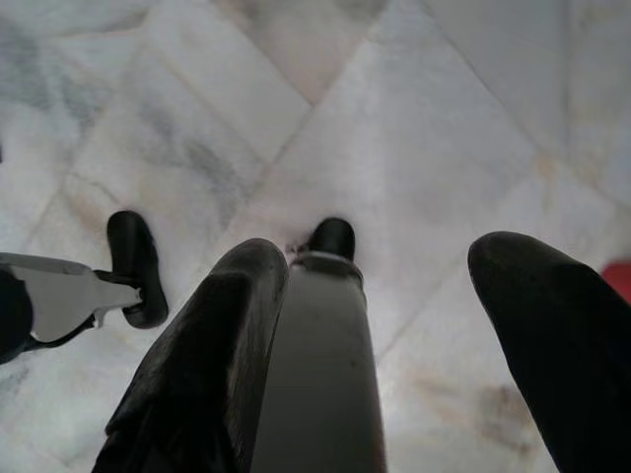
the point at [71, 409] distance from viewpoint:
69 cm
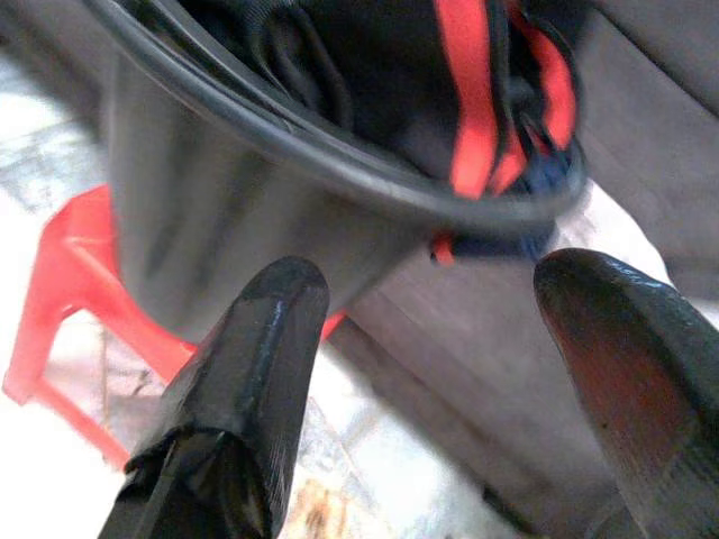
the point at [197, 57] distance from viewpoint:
15 cm
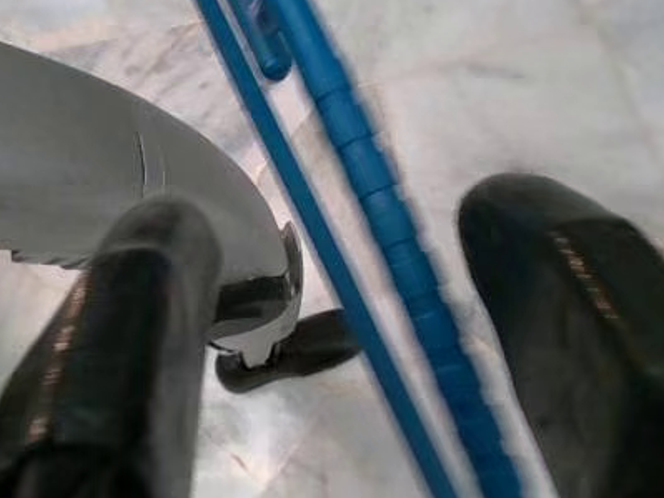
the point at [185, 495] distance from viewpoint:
8 cm
